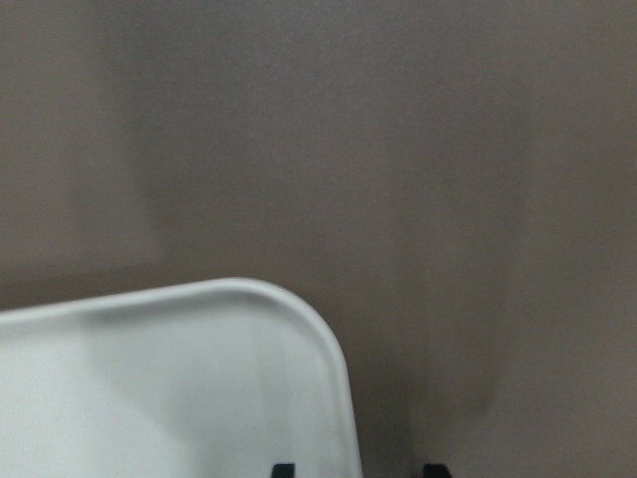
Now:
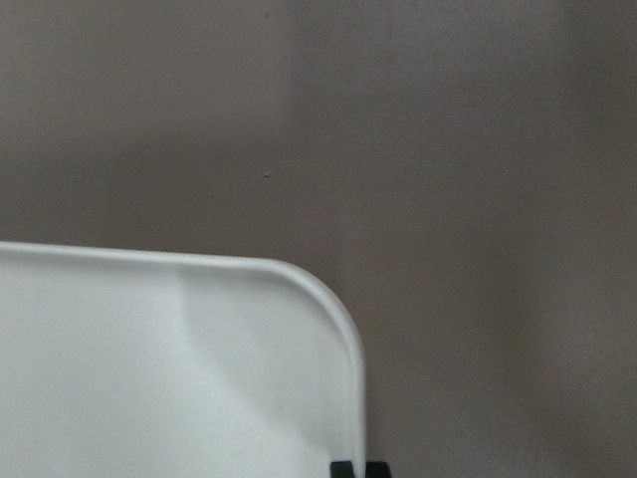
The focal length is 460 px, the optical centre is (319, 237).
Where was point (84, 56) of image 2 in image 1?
out of view
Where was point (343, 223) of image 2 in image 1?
out of view
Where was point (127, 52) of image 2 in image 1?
out of view
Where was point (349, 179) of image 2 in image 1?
out of view
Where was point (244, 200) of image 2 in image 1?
out of view
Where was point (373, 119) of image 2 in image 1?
out of view
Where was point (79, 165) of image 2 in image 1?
out of view
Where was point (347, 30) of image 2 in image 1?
out of view
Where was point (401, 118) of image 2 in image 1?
out of view
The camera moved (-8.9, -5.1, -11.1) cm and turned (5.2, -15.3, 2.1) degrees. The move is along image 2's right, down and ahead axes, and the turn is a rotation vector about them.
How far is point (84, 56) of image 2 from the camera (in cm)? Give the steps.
Match in image 1: out of view, so can't triangulate
Estimated depth ≈ 31.1 cm
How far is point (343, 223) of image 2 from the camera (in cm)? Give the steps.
Match in image 1: out of view, so can't triangulate
Estimated depth ≈ 27.6 cm
